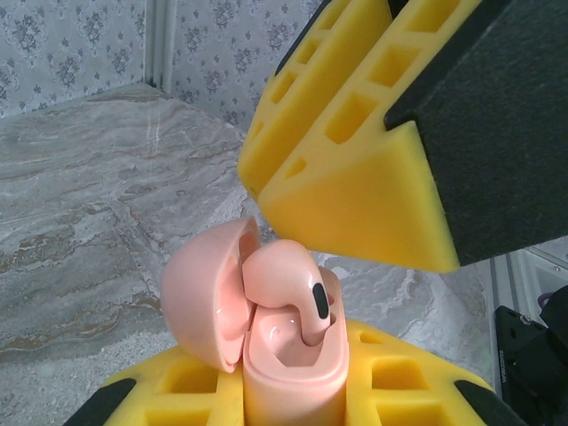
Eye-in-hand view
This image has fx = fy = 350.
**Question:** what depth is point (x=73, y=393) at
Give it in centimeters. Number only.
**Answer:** 26.2

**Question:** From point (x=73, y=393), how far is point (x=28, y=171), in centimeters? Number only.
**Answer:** 29.4

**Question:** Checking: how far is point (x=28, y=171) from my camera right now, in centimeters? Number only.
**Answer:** 42.5

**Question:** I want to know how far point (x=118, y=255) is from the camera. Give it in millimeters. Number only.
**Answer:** 369

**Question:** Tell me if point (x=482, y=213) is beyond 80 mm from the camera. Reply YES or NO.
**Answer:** NO

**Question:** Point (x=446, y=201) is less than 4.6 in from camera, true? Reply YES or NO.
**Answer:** YES

